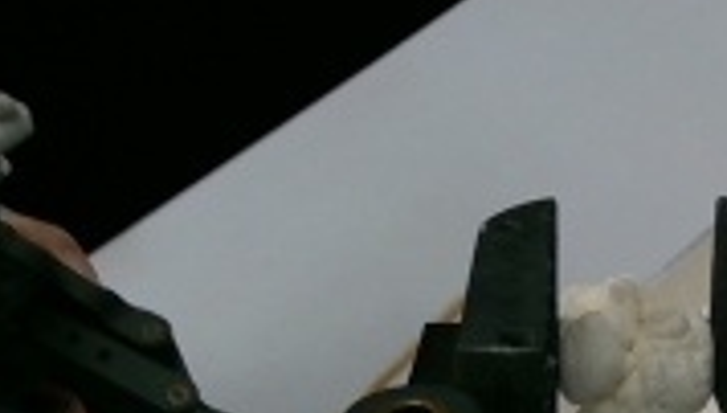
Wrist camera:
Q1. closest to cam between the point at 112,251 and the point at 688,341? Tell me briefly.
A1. The point at 688,341, by the look of it.

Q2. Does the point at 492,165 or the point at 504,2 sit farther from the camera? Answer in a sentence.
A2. The point at 504,2 is further away.

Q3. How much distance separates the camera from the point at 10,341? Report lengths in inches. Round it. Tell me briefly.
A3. Estimated at 10 inches.

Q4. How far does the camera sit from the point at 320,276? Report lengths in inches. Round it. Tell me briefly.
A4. Looks like 16 inches.

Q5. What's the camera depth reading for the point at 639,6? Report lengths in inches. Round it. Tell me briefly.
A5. Roughly 18 inches from the viewpoint.

